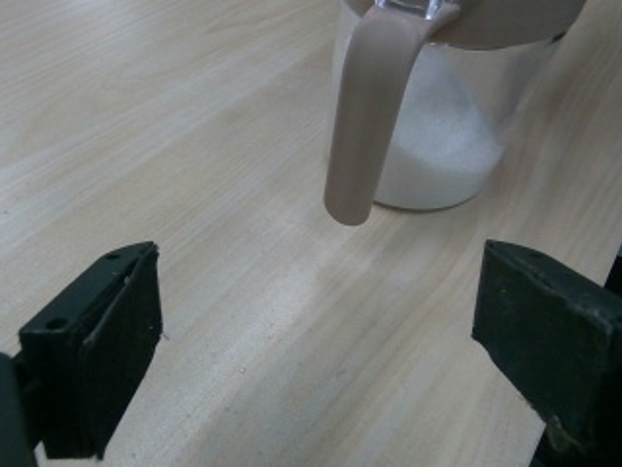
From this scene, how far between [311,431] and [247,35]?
24.8 cm

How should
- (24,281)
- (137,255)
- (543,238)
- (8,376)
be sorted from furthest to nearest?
(543,238), (24,281), (137,255), (8,376)

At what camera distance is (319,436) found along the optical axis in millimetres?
130

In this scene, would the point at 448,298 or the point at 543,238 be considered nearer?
the point at 448,298

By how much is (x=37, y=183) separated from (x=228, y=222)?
92mm

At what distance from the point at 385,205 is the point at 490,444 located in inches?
3.93

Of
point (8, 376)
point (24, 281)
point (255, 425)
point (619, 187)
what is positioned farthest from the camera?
point (619, 187)

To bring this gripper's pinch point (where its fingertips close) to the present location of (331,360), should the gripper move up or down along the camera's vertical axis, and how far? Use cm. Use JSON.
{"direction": "down", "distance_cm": 3.6}

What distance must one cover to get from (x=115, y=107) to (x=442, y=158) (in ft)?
0.57

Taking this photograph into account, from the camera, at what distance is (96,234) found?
172 mm

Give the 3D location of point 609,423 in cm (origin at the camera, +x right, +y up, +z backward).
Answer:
(4.4, -2.8, -6.5)

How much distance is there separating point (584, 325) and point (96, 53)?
0.29m

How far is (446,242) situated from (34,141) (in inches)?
8.06

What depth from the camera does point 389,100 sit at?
0.12 metres

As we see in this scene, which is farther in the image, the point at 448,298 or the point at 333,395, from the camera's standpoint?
the point at 448,298

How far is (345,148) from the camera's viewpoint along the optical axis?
0.13 m

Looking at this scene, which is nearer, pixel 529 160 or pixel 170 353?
pixel 170 353

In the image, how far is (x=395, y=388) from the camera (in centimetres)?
14.2

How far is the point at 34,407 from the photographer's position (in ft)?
0.20

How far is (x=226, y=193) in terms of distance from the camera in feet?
0.63

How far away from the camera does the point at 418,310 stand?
160 mm

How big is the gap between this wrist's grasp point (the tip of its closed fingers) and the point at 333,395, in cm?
5.2

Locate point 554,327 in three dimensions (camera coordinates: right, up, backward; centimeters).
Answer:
(4.1, -1.6, -7.3)

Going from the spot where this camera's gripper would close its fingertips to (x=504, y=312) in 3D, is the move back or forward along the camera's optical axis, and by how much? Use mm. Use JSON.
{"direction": "back", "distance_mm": 28}

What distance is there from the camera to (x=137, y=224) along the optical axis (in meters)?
0.18

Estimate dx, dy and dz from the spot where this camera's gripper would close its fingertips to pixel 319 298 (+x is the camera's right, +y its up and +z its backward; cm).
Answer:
(0.0, -1.7, -4.7)

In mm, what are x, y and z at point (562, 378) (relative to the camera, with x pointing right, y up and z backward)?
(41, -24, -71)
